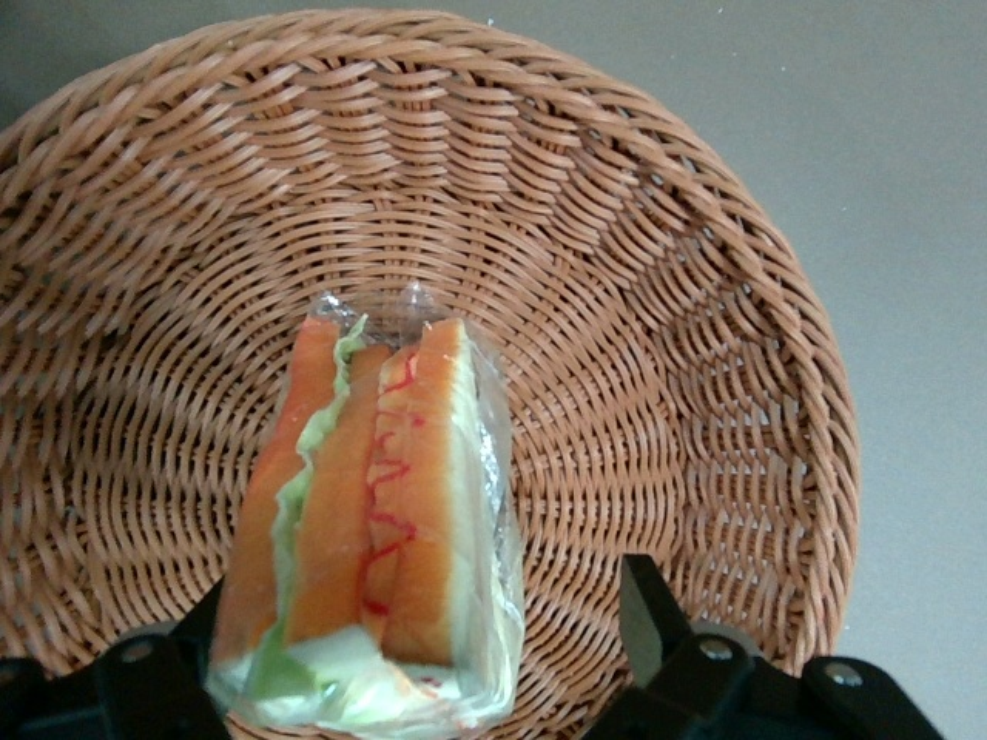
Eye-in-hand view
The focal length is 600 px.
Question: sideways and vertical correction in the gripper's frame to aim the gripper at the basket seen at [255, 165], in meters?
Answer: Left 0.063 m, then up 0.113 m.

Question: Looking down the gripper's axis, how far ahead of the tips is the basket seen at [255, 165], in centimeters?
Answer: Roughly 4.1 cm.

